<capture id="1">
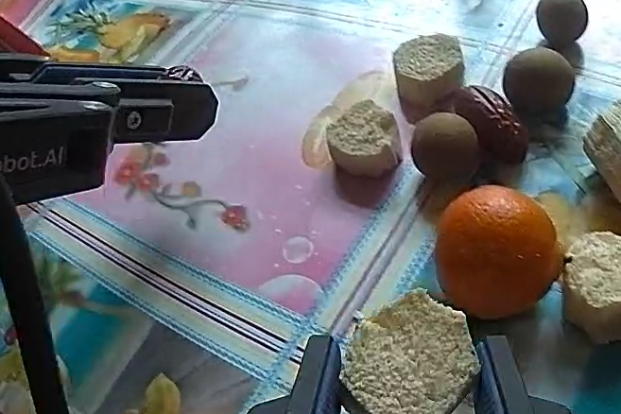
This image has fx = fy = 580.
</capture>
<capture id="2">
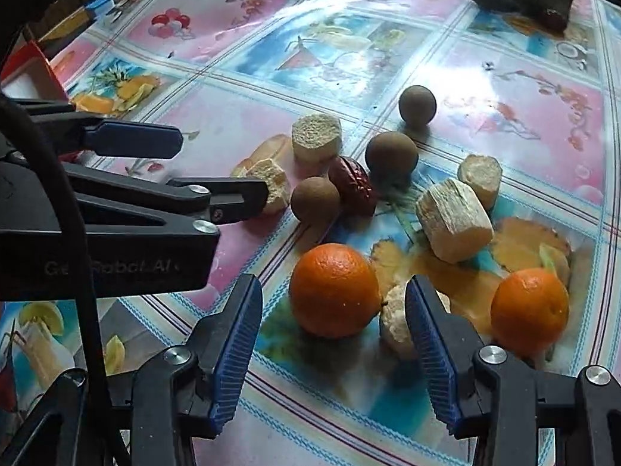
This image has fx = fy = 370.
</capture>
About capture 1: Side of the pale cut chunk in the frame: right.
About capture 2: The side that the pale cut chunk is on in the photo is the right.
